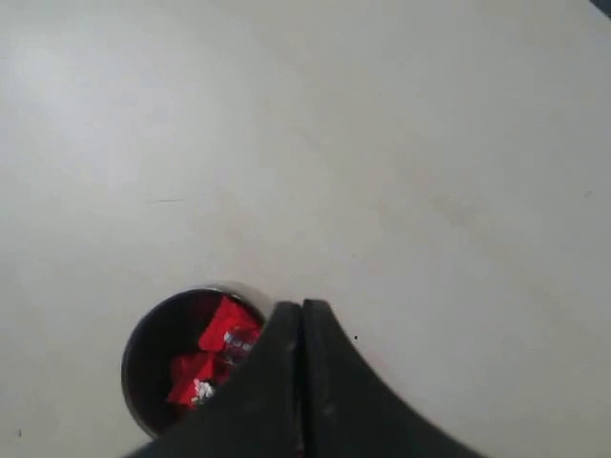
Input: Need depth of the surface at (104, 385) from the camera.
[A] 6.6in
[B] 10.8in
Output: B
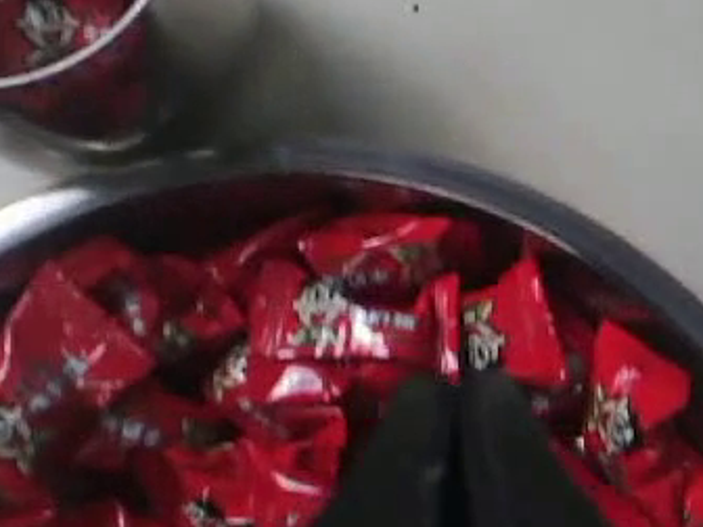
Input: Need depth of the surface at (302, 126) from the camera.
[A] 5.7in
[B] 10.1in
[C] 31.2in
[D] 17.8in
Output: B
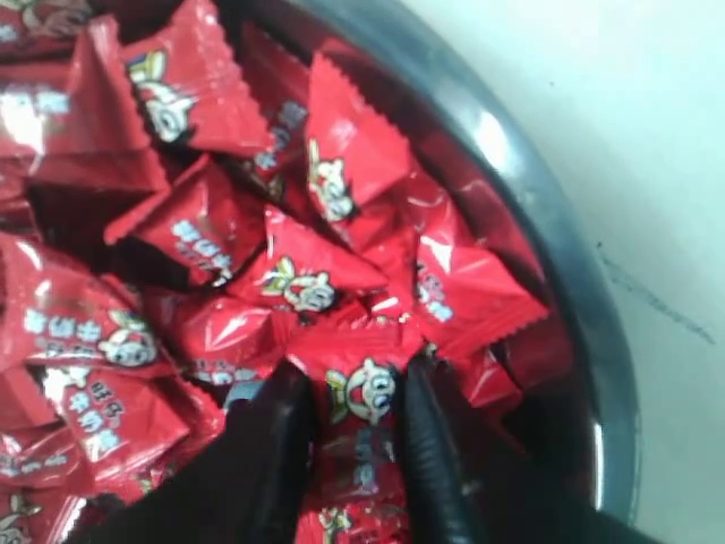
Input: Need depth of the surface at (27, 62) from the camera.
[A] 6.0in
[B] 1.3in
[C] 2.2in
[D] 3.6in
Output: D
